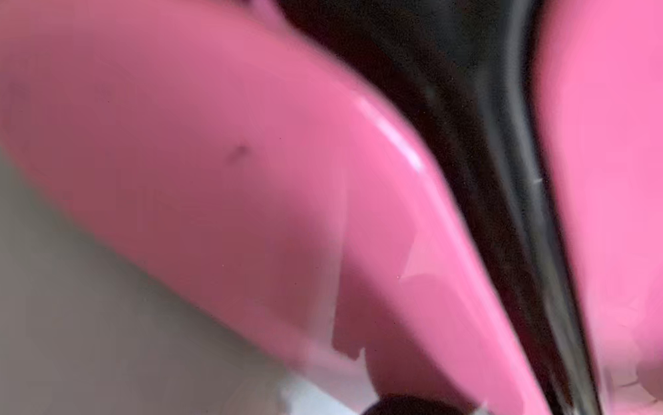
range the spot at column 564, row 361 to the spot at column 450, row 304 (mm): 31
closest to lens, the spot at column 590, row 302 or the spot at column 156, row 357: spot at column 590, row 302
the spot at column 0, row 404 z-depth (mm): 65
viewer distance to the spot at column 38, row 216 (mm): 69
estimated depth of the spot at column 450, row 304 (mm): 61
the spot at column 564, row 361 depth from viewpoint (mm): 73
